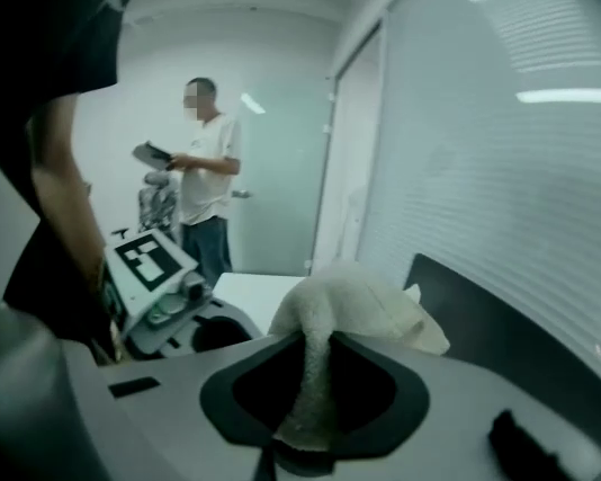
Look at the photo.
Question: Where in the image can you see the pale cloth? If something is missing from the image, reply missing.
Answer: 350,303

